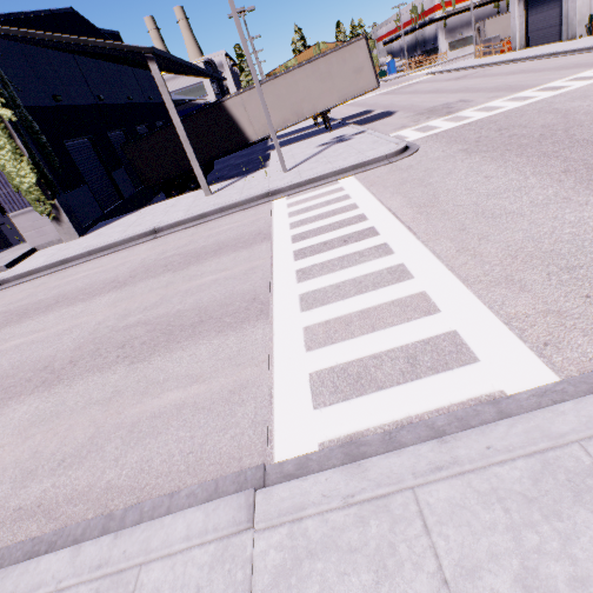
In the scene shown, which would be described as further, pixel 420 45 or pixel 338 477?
pixel 420 45

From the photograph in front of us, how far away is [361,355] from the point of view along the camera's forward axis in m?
4.66

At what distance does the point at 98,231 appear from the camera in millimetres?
16453

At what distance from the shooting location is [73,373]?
6.61m

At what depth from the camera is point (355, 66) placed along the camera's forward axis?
20.8 metres

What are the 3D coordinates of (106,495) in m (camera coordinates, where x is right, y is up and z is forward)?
(-1.95, -2.06, 4.06)

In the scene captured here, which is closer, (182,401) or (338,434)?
(338,434)

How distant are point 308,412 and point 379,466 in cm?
125

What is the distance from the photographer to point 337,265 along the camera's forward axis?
7071mm

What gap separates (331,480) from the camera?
10.0ft

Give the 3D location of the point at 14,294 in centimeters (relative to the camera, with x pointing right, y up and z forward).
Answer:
(-889, 8, 1243)

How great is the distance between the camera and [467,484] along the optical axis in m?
2.70

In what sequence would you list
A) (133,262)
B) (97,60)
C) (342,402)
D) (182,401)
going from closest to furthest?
1. (342,402)
2. (182,401)
3. (133,262)
4. (97,60)

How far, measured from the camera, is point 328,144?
735 inches

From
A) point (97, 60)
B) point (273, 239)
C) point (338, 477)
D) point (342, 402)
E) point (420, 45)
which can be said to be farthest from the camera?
point (420, 45)

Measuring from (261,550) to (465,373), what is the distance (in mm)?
2522

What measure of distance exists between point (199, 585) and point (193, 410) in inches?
87.8

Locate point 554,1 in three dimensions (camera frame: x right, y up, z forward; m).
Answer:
(21.29, 24.26, 29.20)

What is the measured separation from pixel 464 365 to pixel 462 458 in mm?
1367

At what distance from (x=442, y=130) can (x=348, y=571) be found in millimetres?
15989

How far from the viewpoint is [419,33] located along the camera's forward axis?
233 feet

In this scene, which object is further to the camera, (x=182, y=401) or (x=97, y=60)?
(x=97, y=60)

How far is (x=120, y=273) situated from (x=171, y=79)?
2196 inches
